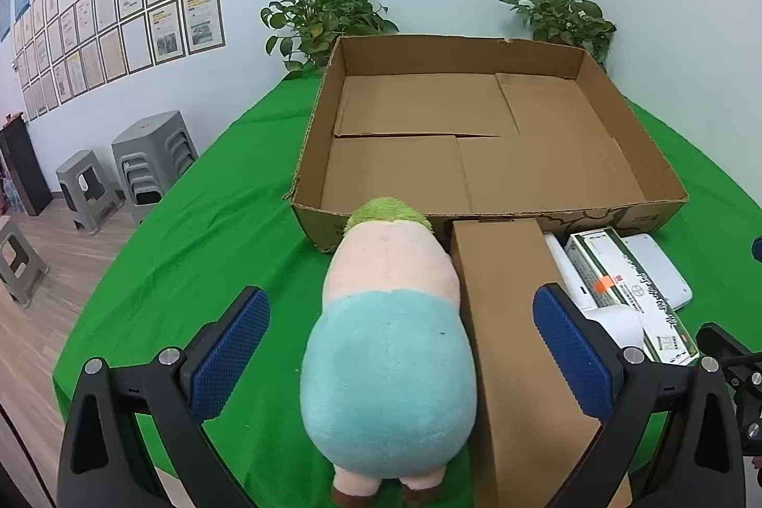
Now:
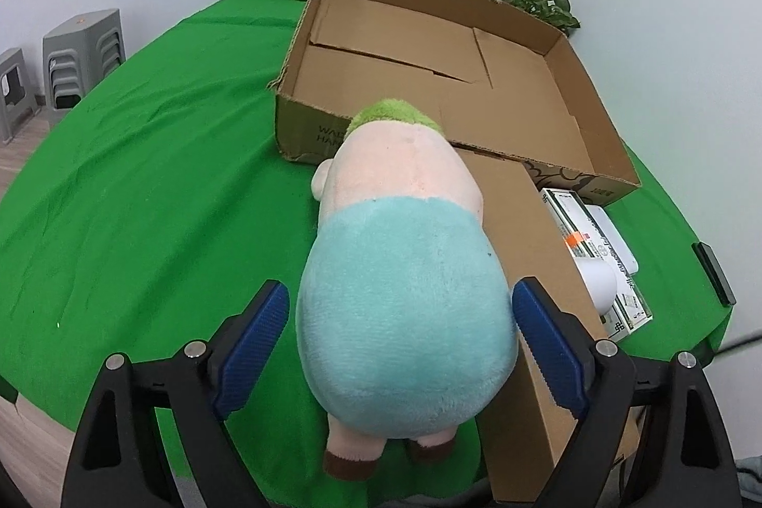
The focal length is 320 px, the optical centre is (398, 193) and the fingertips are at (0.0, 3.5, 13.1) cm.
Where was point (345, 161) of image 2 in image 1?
[335, 263]
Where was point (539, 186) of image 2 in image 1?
[565, 234]
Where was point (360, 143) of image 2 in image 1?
[347, 246]
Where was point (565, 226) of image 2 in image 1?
[592, 272]
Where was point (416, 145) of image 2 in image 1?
[390, 242]
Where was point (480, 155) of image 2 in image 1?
[486, 222]
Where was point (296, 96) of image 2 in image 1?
[310, 201]
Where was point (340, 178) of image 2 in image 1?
[330, 278]
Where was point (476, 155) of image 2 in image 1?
[481, 223]
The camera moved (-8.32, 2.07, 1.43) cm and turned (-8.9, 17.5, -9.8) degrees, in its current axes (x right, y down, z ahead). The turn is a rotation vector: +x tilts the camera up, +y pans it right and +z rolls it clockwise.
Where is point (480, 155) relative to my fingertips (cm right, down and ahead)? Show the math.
Match in image 1: (486, 222)
Lens distortion: small
With the camera's turn undone = (486, 222) rotated by (8.9, -17.5, 9.8) degrees = (385, 178)
Shift in x = 385 - 480 = -95 px
Pixels from centre = 385 - 398 = -13 px
Depth = (focal length × move right - pixels from centre × move ahead) / shift = (320 × (-8.32) - (-13) × 1.43) / (-95) = (-2662.4 - (-18.59)) / (-95) = -2643.81 / (-95) = 27.8 cm
Right of the camera ≈ 7.4 cm
Down from the camera ≈ -3.5 cm
Offset = (right, down, depth) - fingertips = (7.4, -3.5, 27.8) - (0.0, 3.5, 13.1) = (7.4, -7.0, 14.7) cm
If I closed now, would that point be between the fingertips? no
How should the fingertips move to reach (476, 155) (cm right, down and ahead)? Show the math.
Match in image 1: (481, 223)
Lens distortion: small
With the camera's turn undone = (481, 223) rotated by (8.9, -17.5, 9.8) degrees = (380, 178)
Shift in x = 380 - 476 = -96 px
Pixels from centre = 380 - 398 = -18 px
Depth = (focal length × move right - pixels from centre × move ahead) / shift = (320 × (-8.32) - (-18) × 1.43) / (-96) = (-2662.4 - (-25.74)) / (-96) = -2636.66 / (-96) = 27.5 cm
Right of the camera ≈ 6.9 cm
Down from the camera ≈ -3.4 cm
Offset = (right, down, depth) - fingertips = (6.9, -3.4, 27.5) - (0.0, 3.5, 13.1) = (6.9, -6.9, 14.4) cm
If I closed now, would that point be between the fingertips? no
